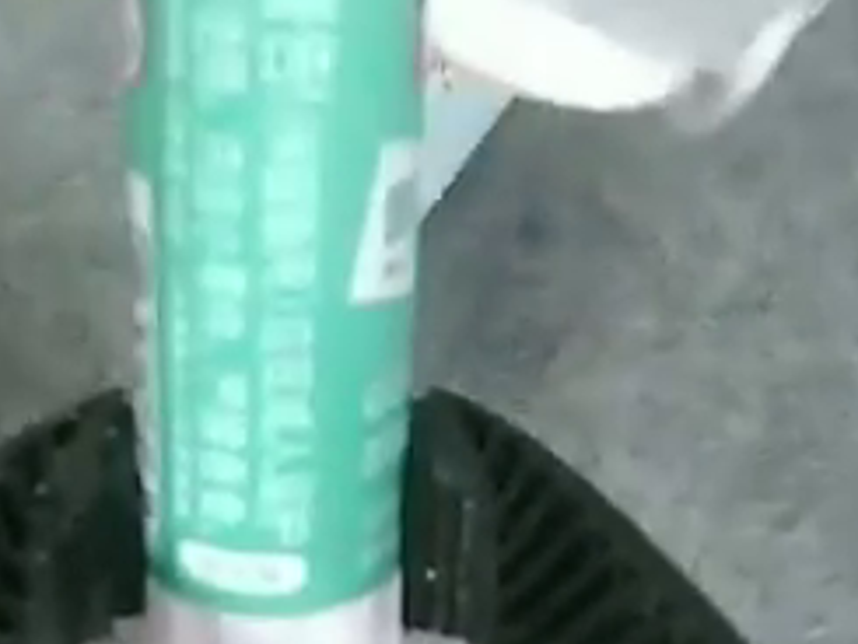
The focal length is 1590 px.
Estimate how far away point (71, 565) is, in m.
0.116
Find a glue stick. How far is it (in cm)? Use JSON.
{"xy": [285, 85], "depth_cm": 11.1}
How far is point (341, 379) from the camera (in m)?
0.119
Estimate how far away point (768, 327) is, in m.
0.282
